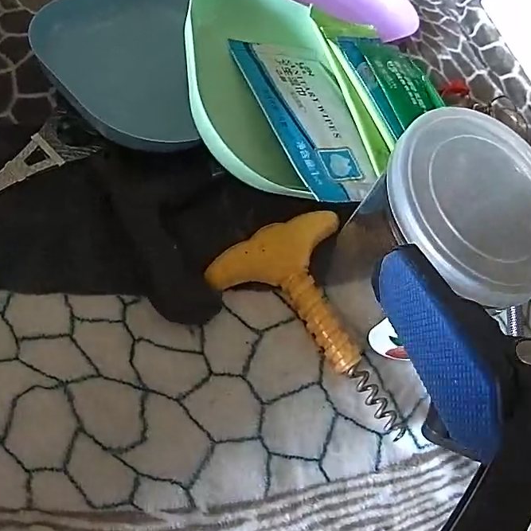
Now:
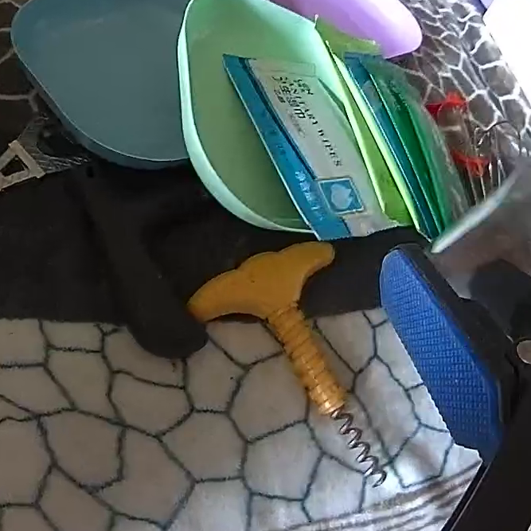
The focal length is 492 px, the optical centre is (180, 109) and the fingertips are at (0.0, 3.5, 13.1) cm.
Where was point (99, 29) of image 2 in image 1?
[111, 29]
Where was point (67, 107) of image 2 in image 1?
[84, 100]
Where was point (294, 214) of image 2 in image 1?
[295, 179]
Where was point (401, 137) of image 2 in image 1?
[396, 112]
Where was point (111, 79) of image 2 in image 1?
[123, 73]
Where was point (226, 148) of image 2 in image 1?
[231, 122]
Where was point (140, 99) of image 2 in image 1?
[152, 90]
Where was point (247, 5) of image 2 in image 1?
out of view
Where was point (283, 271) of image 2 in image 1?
[291, 239]
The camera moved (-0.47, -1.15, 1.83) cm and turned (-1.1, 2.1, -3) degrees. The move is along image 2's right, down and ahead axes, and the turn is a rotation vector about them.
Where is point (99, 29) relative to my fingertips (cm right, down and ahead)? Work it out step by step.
In image 1: (111, 29)
Lens distortion: small
Corrected for the turn = (111, 29) rotated by (1.1, -2.1, 3) degrees = (97, 15)
Parallax in y = 15 - 29 = -14 px
Pixels from centre = 15 - 109 = -94 px
Depth = (focal length * move down - pixels from centre * move ahead) / parallax = (492 * (-1.15) - (-94) * 1.83) / (-14) = (-565.8 - (-172.02)) / (-14) = -393.78 / (-14) = 28.1 cm
Right of the camera ~ -4.7 cm
Down from the camera ~ -4.7 cm
From the fingertips = (right, down, depth) - fingertips = (-4.7, -4.7, 28.1) - (0.0, 3.5, 13.1) = (-4.7, -8.2, 15.0) cm
Between the fingers? no
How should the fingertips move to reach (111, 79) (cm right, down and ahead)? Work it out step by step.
In image 1: (123, 73)
Lens distortion: small
Corrected for the turn = (123, 73) rotated by (1.1, -2.1, 3) degrees = (107, 60)
Parallax in y = 60 - 79 = -19 px
Pixels from centre = 60 - 109 = -49 px
Depth = (focal length * move down - pixels from centre * move ahead) / parallax = (492 * (-1.15) - (-49) * 1.83) / (-19) = (-565.8 - (-89.67)) / (-19) = -476.13 / (-19) = 25.1 cm
Right of the camera = (x - centre x) * depth / focal length = (111 - 180) * 25.1 / 492 = -3.5 cm
Down from the camera = (y - centre y) * depth / focal length = (79 - 109) * 25.1 / 492 = -1.5 cm
From the fingertips = (right, down, depth) - fingertips = (-3.5, -1.5, 25.1) - (0.0, 3.5, 13.1) = (-3.5, -5.0, 12.0) cm
Between the fingers? no
